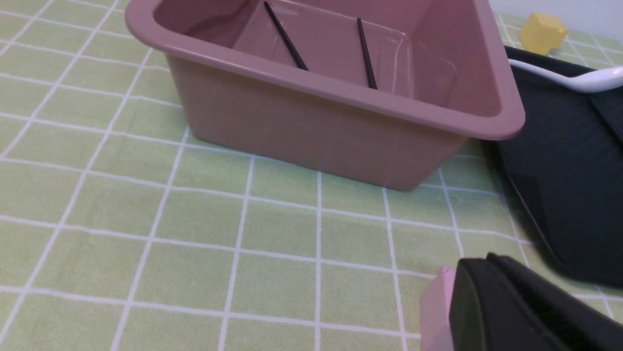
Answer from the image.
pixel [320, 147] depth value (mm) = 283
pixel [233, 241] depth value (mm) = 255
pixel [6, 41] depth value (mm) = 331
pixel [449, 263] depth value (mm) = 281
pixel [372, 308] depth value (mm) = 246
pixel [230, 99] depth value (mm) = 255
